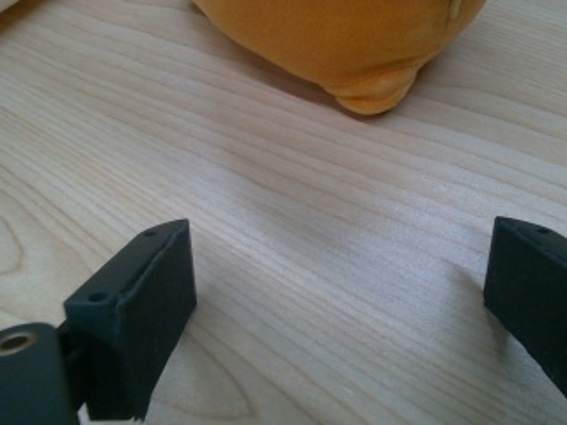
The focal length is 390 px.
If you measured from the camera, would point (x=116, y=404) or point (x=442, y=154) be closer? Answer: Point (x=116, y=404)
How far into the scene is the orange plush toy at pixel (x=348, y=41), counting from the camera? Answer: 10.5 cm
